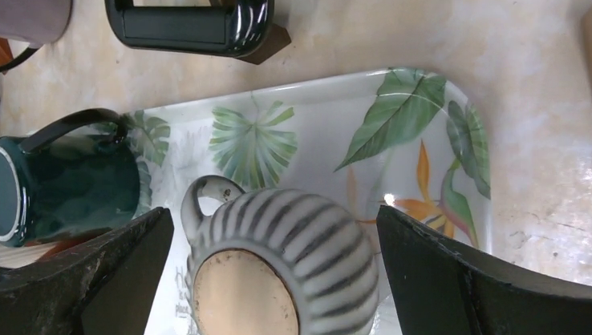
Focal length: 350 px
between the spot at pixel (511, 24) and the spot at pixel (143, 209) which is further from camera the spot at pixel (143, 209)
Check whether the distance from the camera to the spot at pixel (444, 211) is below 8 centimetres. Yes or no? no
How far from the spot at pixel (492, 58) is the spot at pixel (244, 235)? No need to be exact. Don't use digits. fifteen centimetres
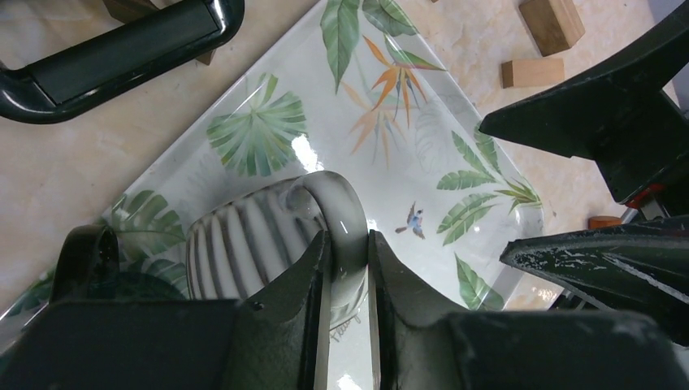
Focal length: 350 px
between the spot at pixel (579, 133) and the spot at pixel (631, 17) which is further from camera the spot at pixel (631, 17)
Check whether the distance from the camera to the spot at pixel (97, 189) is below 12 centimetres. Yes or no? no
How far from the spot at pixel (579, 133) is the spot at pixel (97, 189)? No need to be exact. Don't use digits. twenty-nine centimetres
